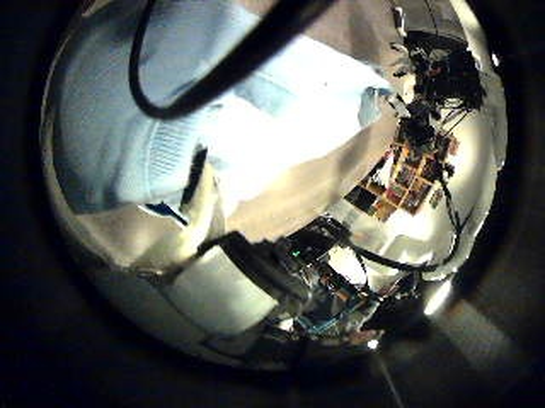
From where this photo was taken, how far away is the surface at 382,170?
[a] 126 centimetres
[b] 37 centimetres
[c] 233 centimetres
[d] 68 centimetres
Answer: [a] 126 centimetres
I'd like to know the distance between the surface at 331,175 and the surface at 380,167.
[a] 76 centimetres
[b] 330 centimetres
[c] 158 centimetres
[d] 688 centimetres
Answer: [c] 158 centimetres
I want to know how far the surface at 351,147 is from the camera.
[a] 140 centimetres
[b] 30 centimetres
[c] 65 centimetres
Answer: [b] 30 centimetres
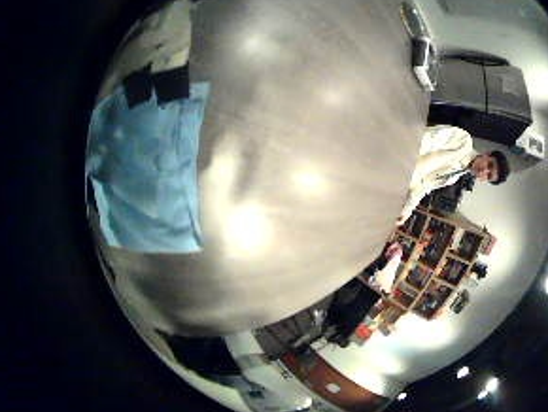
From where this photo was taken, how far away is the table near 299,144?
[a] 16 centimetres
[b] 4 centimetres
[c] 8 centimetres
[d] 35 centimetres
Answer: [a] 16 centimetres
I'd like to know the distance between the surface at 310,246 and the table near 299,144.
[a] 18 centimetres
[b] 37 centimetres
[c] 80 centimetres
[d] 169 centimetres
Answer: [a] 18 centimetres
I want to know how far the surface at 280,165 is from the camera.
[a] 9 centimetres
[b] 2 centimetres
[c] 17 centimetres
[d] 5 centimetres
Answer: [c] 17 centimetres
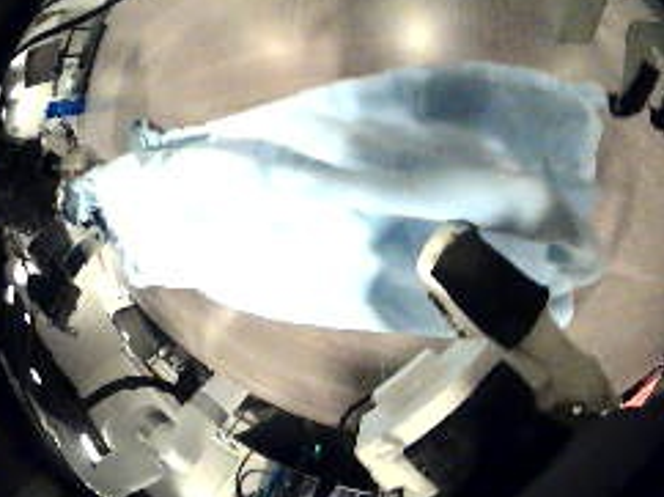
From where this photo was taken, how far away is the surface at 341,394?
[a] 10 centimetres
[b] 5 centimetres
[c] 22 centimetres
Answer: [c] 22 centimetres
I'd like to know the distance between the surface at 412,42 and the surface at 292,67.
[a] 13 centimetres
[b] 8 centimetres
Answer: [b] 8 centimetres
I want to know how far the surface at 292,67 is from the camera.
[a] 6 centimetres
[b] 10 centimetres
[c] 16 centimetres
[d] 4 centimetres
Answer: [b] 10 centimetres
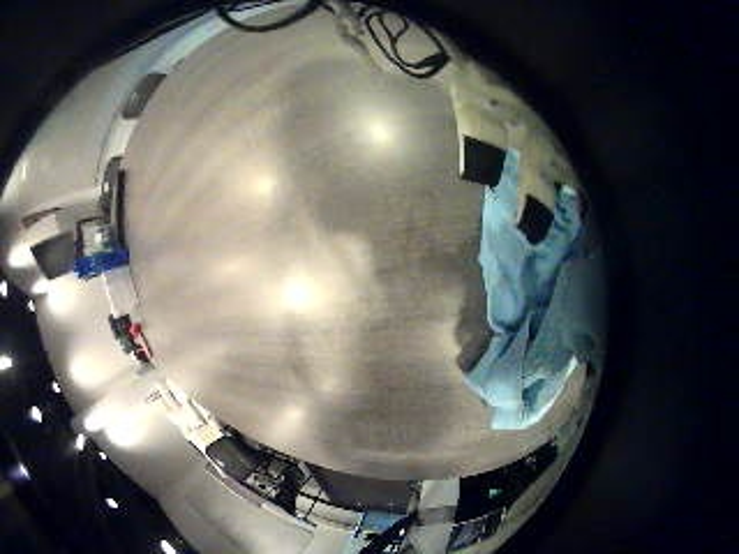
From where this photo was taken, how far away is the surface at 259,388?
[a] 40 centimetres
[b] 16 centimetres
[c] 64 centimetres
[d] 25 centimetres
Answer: [d] 25 centimetres
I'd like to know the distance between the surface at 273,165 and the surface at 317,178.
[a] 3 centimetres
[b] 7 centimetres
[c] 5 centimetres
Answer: [c] 5 centimetres
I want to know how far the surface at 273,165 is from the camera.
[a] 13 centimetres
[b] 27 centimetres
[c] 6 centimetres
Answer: [a] 13 centimetres
